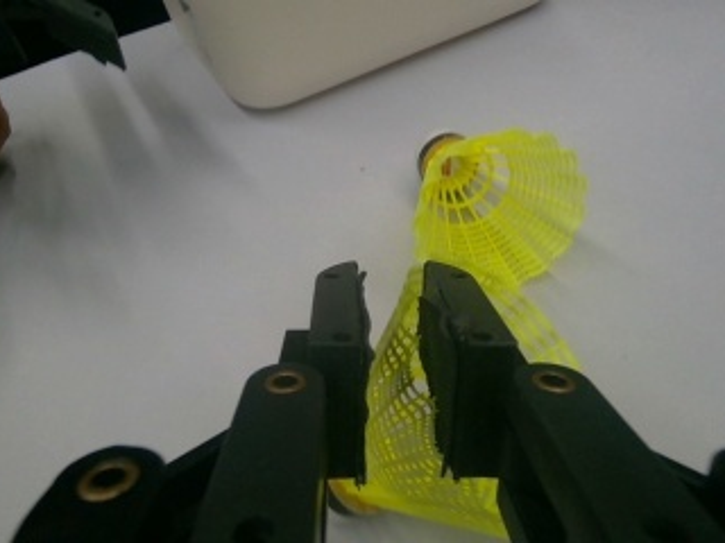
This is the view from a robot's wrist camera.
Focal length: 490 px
Please report the distance between the lens and point 560,66. -> 29.2 cm.
How far is point 427,320 from point 325,338? -> 2.7 cm.
Give the pixel coordinates of a yellow shuttlecock. -> 404,417
